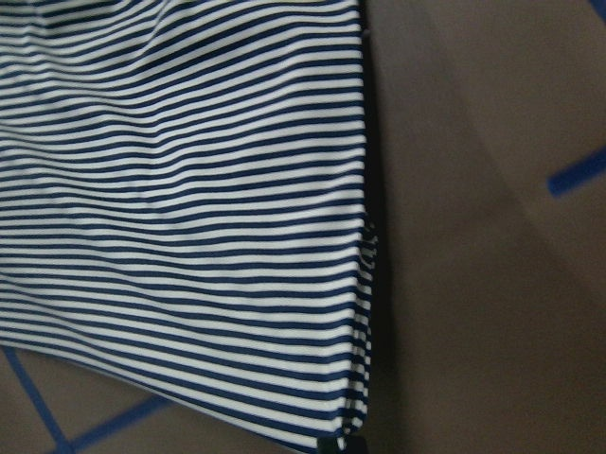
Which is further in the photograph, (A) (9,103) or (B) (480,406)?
(A) (9,103)

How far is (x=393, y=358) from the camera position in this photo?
0.23 metres

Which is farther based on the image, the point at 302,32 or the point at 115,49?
the point at 115,49

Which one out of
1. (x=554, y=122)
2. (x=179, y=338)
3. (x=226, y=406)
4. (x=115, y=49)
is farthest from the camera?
(x=115, y=49)

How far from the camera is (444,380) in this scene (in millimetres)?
222

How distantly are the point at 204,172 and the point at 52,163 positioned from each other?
11.1 centimetres

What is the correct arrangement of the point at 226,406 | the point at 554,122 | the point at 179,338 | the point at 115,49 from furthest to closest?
the point at 115,49
the point at 179,338
the point at 226,406
the point at 554,122

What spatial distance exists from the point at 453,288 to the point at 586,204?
70 mm

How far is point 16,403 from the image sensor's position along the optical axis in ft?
1.01

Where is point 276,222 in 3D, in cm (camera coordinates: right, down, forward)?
(-1.4, -0.2, 23.2)

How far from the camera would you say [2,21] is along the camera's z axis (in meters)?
0.29

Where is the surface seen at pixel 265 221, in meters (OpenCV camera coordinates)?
(-0.021, -0.002, 0.235)

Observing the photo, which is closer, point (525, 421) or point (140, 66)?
point (525, 421)

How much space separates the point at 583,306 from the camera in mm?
202

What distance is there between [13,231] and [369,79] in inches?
9.96

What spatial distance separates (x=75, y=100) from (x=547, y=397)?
0.32m

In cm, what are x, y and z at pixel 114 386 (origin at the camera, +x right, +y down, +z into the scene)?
(-12.3, 10.4, 28.2)

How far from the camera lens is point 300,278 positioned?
0.731 ft

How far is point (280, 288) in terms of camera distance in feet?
0.74

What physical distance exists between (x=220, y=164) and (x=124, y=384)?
0.15 m

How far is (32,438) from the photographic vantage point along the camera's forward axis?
1.000 feet

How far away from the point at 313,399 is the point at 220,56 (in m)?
0.19

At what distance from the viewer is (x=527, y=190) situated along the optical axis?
0.672 ft
